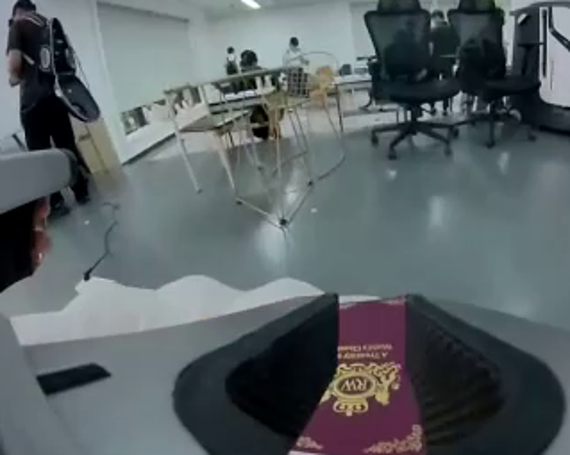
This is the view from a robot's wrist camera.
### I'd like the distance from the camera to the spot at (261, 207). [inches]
About 58.3 inches

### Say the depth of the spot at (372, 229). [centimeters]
About 108.8 centimeters

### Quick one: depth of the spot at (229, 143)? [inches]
About 115.9 inches

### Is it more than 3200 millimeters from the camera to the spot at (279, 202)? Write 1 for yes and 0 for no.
0

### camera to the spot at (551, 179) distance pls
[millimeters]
About 927 millimeters

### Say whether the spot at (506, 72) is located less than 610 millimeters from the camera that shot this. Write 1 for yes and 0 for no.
0

